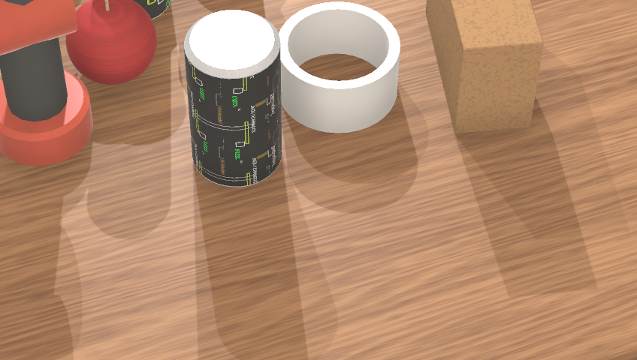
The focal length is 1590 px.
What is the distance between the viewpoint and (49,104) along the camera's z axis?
1144 millimetres

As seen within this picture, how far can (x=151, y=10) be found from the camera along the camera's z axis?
1.259 metres

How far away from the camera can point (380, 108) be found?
1.193 meters

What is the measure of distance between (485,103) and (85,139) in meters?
0.297

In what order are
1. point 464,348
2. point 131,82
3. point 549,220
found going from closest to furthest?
1. point 464,348
2. point 549,220
3. point 131,82

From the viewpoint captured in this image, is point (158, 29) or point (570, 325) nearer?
point (570, 325)

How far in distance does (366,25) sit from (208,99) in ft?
0.592

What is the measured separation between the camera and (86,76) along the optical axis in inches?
47.63

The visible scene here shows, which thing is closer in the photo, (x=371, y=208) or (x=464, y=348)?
(x=464, y=348)

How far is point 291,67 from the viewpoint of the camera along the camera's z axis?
3.843 feet

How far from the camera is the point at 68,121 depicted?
3.781 ft

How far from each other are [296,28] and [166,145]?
0.133 metres

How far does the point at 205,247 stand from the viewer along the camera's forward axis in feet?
3.683

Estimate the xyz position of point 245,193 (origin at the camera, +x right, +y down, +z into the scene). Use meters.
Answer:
(-0.053, 0.010, 1.156)

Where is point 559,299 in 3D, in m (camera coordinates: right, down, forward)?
(0.166, 0.083, 1.096)

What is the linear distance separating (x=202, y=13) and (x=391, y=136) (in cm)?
19.8

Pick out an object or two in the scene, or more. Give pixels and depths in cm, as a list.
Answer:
- box (487, 61): 113.8 cm

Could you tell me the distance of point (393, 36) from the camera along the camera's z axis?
47.00 inches
